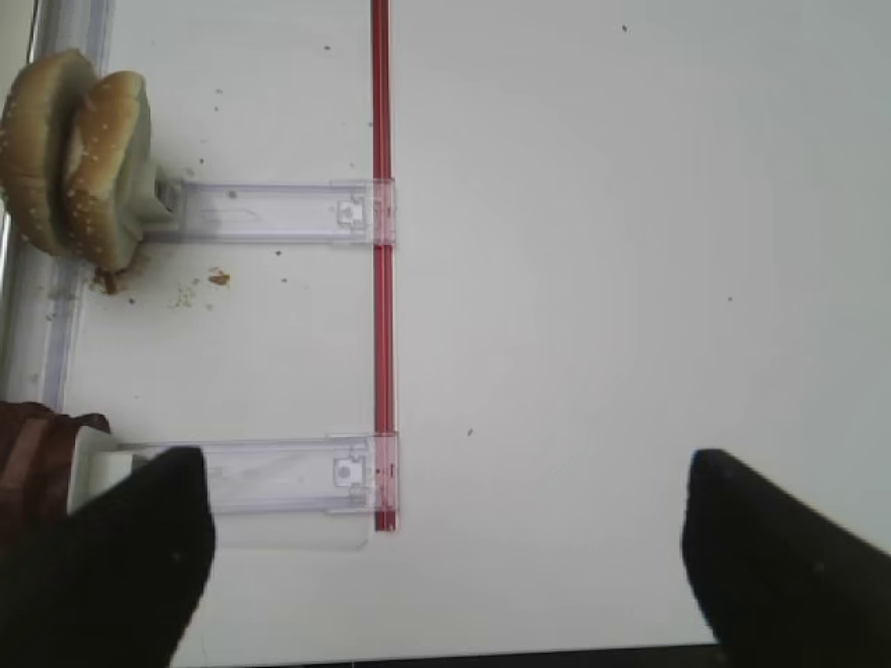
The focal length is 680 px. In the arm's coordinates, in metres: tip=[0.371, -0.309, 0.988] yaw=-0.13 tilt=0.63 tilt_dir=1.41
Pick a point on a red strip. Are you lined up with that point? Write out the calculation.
Red strip: at (384, 393)
Where the gripper would land if it went straight down: (431, 493)
Offset right in the image ≈ -0.026 m
Offset up in the image ≈ 0.050 m
Image right, in the arm's axes = (cos(yaw), sin(yaw)) = (cos(-0.13), sin(-0.13)) = (0.992, -0.130)
Image up, in the arm's axes = (-sin(yaw), cos(yaw)) = (0.130, 0.992)
Move = offset right × image right + offset up × image up = -0.026 × (0.992, -0.130) + 0.050 × (0.130, 0.992) = (-0.019, 0.053) m
Goal = tip + move = (0.371, -0.309) + (-0.019, 0.053) = (0.352, -0.256) m
Distance to move = √((-0.019)² + 0.053²) = 0.056 m
Lined up (within 0.02 m)? 0.056 ≥ 0.02, so no
